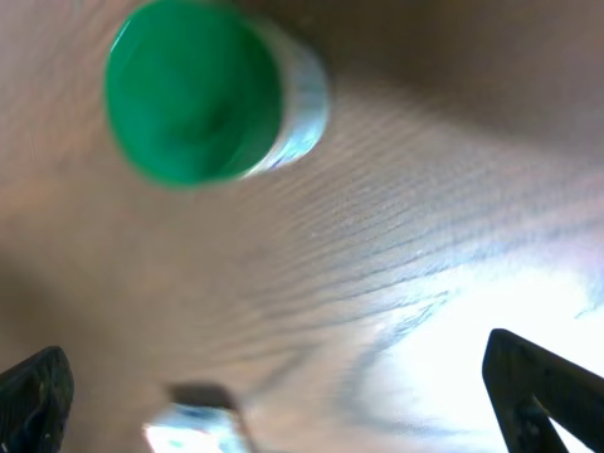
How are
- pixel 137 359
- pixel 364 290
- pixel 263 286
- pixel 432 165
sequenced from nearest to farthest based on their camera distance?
pixel 432 165 → pixel 364 290 → pixel 263 286 → pixel 137 359

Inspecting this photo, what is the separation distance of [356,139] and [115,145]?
15.7cm

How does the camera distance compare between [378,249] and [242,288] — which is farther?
[242,288]

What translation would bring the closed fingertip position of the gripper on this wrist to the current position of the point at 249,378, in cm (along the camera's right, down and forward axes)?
(-2.5, 6.2, 16.3)

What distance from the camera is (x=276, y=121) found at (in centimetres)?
13.6

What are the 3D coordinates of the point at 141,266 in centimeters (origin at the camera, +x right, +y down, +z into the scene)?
(-10.9, 2.7, 26.9)

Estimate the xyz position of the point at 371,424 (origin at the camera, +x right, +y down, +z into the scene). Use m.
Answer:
(0.039, 0.111, 0.233)

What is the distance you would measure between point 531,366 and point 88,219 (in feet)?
0.91

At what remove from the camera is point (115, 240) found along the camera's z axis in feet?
0.90

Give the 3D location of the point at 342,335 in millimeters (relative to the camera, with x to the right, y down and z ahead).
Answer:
(22, 60, 227)

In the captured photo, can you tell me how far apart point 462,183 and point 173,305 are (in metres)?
0.19

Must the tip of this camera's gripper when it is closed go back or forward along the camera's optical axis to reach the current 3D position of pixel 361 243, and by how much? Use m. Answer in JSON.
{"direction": "forward", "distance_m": 0.117}

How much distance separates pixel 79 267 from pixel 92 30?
16.5 centimetres

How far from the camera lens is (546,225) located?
181mm

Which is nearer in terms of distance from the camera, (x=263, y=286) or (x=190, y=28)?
(x=190, y=28)

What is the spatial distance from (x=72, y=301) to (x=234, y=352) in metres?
0.14

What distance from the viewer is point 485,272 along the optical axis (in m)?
0.19

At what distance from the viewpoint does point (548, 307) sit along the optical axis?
18.8cm

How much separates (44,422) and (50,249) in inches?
10.27

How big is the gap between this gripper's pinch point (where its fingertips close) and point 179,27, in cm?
10.7

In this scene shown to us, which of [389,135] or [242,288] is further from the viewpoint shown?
[242,288]

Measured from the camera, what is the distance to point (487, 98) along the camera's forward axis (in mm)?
178

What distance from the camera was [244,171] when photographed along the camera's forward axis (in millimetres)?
139

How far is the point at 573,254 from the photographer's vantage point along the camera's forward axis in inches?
7.08

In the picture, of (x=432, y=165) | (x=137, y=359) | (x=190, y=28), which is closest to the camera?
(x=190, y=28)

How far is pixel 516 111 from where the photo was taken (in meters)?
0.17

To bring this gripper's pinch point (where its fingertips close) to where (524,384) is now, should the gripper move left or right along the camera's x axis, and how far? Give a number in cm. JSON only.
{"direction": "right", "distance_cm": 5.2}
